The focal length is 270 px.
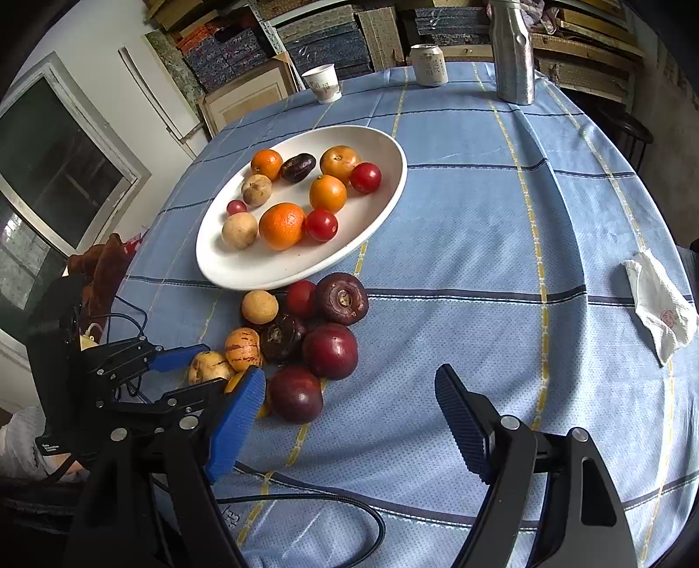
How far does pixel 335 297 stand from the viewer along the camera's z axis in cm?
19.8

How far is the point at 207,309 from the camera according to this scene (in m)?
0.278

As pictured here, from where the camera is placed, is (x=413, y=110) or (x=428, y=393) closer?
(x=428, y=393)

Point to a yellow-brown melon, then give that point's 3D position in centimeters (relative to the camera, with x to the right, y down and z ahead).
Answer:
[209, 368], at (-11.4, 5.7, 18.9)

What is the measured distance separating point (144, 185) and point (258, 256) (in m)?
1.375

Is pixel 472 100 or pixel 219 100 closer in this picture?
pixel 472 100

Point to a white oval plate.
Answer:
(280, 271)

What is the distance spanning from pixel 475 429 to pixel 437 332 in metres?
0.119

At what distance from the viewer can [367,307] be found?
0.205 metres

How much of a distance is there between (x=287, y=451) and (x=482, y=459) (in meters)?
0.149

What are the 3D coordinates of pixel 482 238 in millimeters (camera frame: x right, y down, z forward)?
(114, -51, 211)

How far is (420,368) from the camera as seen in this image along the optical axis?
0.179 metres

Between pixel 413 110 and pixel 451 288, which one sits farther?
pixel 413 110

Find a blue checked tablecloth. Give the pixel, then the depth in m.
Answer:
[481, 219], 0.220 m

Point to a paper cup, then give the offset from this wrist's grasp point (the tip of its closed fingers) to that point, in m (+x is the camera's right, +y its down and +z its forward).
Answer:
[323, 83], offset (-0.059, -0.489, 0.305)

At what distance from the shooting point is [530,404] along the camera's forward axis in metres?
0.136

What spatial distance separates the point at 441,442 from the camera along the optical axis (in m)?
0.143

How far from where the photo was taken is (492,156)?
0.835ft

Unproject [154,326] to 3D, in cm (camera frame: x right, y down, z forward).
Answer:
(-27.7, 4.0, 30.3)

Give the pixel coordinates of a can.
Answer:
(429, 64)

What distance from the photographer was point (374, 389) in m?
0.180

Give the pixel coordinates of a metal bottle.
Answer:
(512,53)

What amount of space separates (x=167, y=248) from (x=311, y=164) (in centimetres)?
29.3
